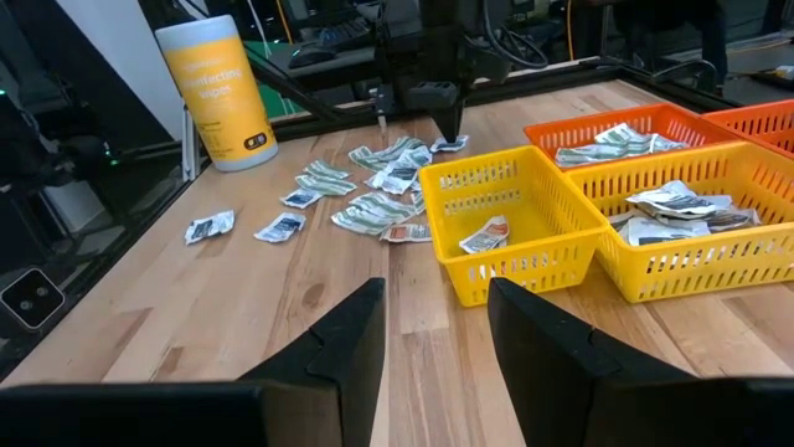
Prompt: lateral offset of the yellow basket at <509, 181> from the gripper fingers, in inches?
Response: Approximately 3.5 inches to the right.

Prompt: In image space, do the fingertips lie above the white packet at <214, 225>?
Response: Nope.

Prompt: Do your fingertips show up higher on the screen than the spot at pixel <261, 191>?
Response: Nope.

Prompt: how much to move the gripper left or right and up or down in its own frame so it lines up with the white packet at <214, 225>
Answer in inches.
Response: It's 9.3 inches to the left and 4.4 inches down.

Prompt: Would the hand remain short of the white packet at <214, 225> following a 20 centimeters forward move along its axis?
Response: Yep

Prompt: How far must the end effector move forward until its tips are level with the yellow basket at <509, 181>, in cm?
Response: It's 28.1 centimeters.

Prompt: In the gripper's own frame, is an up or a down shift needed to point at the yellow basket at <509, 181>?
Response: Move the gripper down.

